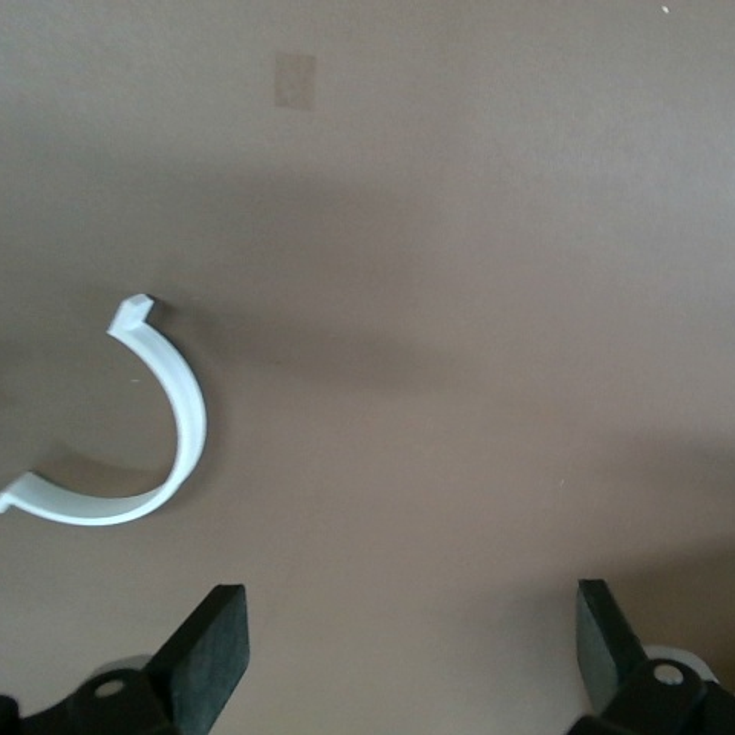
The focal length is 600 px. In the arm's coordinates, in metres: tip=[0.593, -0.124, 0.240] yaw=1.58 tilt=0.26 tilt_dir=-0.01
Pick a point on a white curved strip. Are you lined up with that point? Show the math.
White curved strip: pixel (29, 493)
Going straight down, the gripper lands at: (436, 340)
Gap right in the image: about -0.294 m
Gap up in the image: about -0.102 m
Image right, in the arm's axes = (cos(yaw), sin(yaw)) = (cos(1.58), sin(1.58)) = (-0.009, 1.000)
Image up, in the arm's axes = (-sin(yaw), cos(yaw)) = (-1.000, -0.009)
Move = gap right * image right + gap up * image up = -0.294 * (-0.009, 1.000) + (-0.102) * (-1.000, -0.009) = (0.105, -0.293) m
Target = tip + move = (0.593, -0.124) + (0.105, -0.293) = (0.698, -0.417) m
Distance to move = sqrt(0.105^2 + (-0.293)^2) = 0.311 m
Lined up (within 0.02 m)? 0.311 >= 0.02, so no
